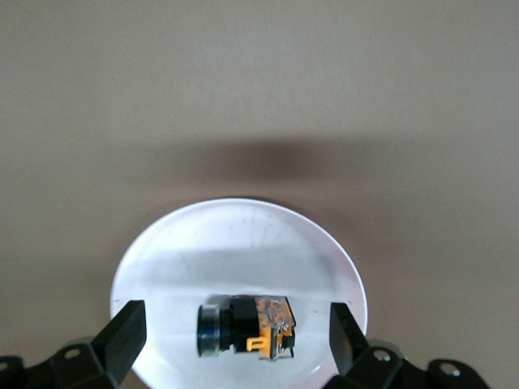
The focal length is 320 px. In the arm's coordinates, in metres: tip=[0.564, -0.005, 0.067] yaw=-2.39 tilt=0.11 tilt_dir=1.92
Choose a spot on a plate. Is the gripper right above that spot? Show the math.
Plate: pixel (243, 234)
Where the gripper would land: (249, 256)
Error right in the picture: about -0.003 m
Error up in the picture: about 0.017 m
Picture right, in the arm's axes = (cos(yaw), sin(yaw)) = (cos(-2.39), sin(-2.39)) = (-0.731, -0.683)
Picture up, in the arm's axes = (-sin(yaw), cos(yaw)) = (0.683, -0.731)
Move = error right * picture right + error up * picture up = -0.003 * (-0.731, -0.683) + 0.017 * (0.683, -0.731) = (0.014, -0.010) m
New position = tip + move = (0.564, -0.005) + (0.014, -0.010) = (0.578, -0.015) m
Length of the move = sqrt(0.014^2 + (-0.010)^2) = 0.017 m
Lined up (within 0.02 m)? 0.017 < 0.02, so yes
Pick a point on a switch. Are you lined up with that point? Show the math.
Switch: pixel (248, 327)
Where the gripper would land: (249, 256)
Error right in the picture: about 0.001 m
Error up in the picture: about -0.039 m
Picture right, in the arm's axes = (cos(yaw), sin(yaw)) = (cos(-2.39), sin(-2.39)) = (-0.731, -0.683)
Picture up, in the arm's axes = (-sin(yaw), cos(yaw)) = (0.683, -0.731)
Move = error right * picture right + error up * picture up = 0.001 * (-0.731, -0.683) + (-0.039) * (0.683, -0.731) = (-0.027, 0.028) m
New position = tip + move = (0.564, -0.005) + (-0.027, 0.028) = (0.537, 0.023) m
Length of the move = sqrt((-0.027)^2 + 0.028^2) = 0.039 m
Lined up (within 0.02 m)? 0.039 >= 0.02, so no
